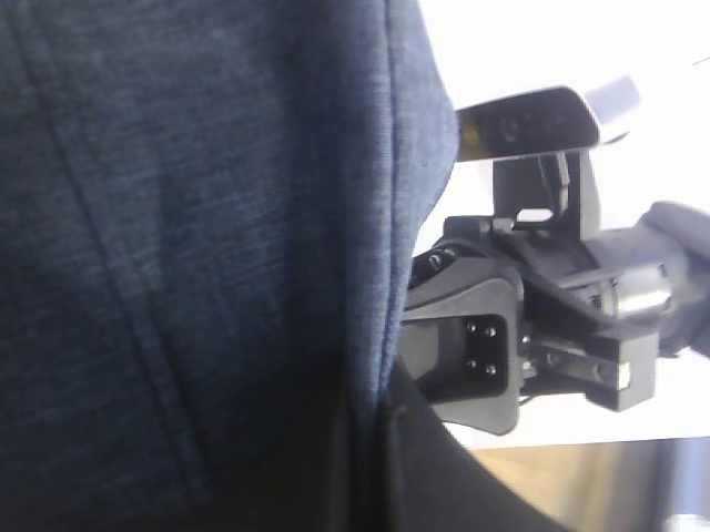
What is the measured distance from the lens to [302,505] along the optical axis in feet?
0.214

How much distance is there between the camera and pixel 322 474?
0.073 m

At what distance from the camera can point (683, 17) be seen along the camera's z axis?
0.658 m

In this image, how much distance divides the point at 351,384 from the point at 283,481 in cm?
3.0

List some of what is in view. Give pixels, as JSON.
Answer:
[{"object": "bag", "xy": [199, 245]}]

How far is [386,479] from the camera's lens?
73 millimetres

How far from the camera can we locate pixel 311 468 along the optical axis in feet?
0.245

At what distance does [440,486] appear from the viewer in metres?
0.070

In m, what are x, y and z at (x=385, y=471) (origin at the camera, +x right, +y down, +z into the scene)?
(0.004, 0.031, 0.076)

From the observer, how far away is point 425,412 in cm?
9.0

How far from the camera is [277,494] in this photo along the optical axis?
2.67 inches

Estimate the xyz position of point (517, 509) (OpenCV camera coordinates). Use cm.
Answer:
(1.9, 3.1, 6.5)
